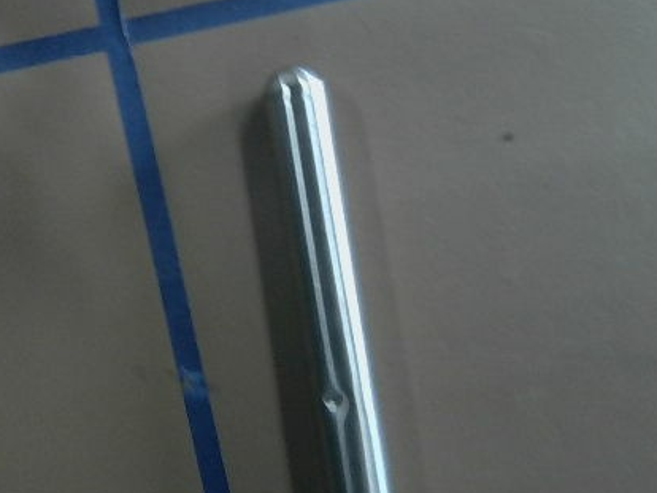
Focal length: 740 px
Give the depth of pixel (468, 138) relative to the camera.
11.1 in

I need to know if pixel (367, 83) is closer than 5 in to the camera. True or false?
False

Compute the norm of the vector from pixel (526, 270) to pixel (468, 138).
2.2 in

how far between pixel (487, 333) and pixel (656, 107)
4.2 in

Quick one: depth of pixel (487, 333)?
11.5 in

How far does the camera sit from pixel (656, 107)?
11.3 in

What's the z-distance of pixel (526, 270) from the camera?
11.4 in

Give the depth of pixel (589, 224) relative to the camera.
11.4 in

